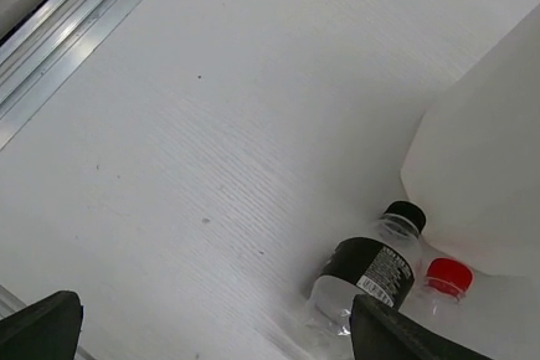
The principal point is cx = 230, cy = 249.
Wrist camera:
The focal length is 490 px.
Prompt: In the camera frame (x right, y down, z forward), what are the coordinates of the dark-capped bottle if the origin is placed at the point where the gripper's fingertips meet? Use centimeters.
Response: (10.0, 0.1, 18.1)

